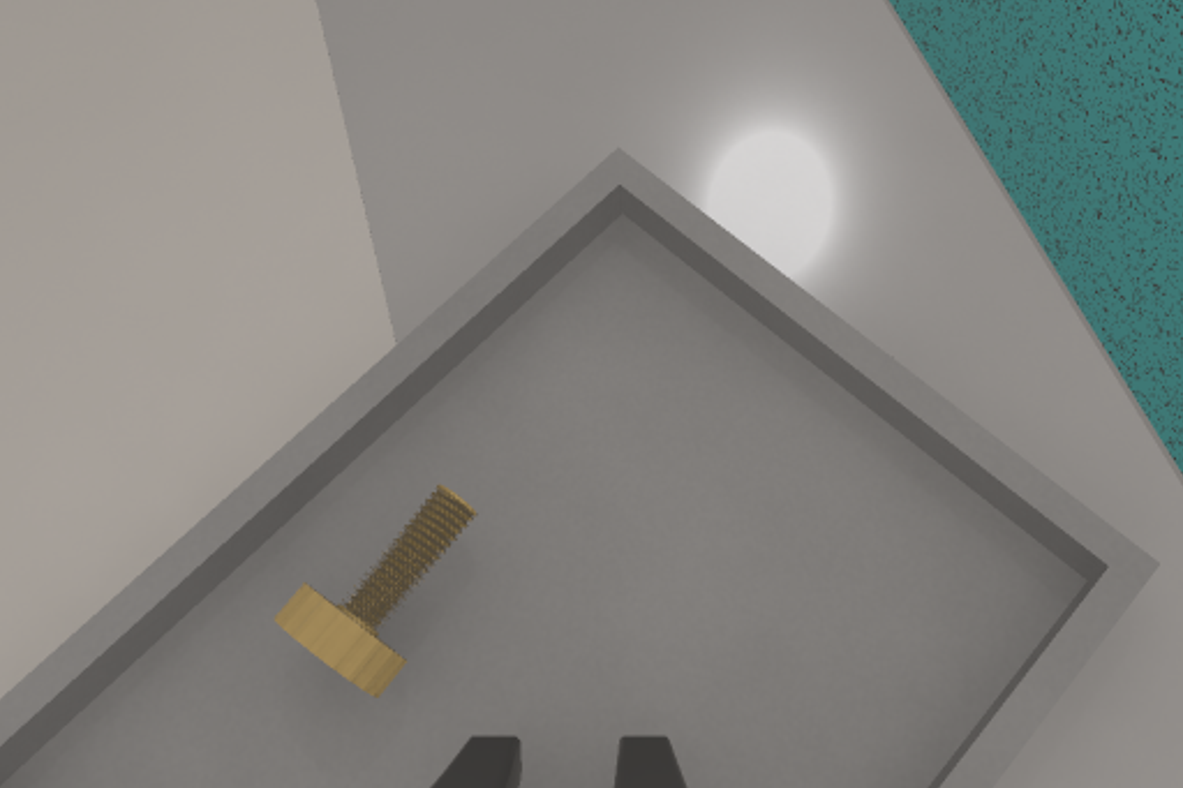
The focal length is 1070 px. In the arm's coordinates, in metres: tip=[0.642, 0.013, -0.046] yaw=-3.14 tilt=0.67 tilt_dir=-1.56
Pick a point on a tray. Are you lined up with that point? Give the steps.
Tray: pixel (581, 611)
Spot straight below the gripper: (572, 757)
Offset right in the image ~ 0.000 m
Offset up in the image ~ 0.016 m
Image right, in the arm's axes = (cos(yaw), sin(yaw)) = (cos(-3.14), sin(-3.14)) = (-1.000, -0.002)
Image up, in the arm's axes = (-sin(yaw), cos(yaw)) = (0.002, -1.000)
Move = offset right * image right + offset up * image up = 0.000 * (-1.000, -0.002) + 0.016 * (0.002, -1.000) = (0.000, -0.016) m
Goal = tip + move = (0.642, 0.013) + (0.000, -0.016) = (0.642, -0.003) m
Distance to move = sqrt(0.000**2 + (-0.016)**2) = 0.016 m
Lined up (within 0.02 m)? 0.016 < 0.02, so yes
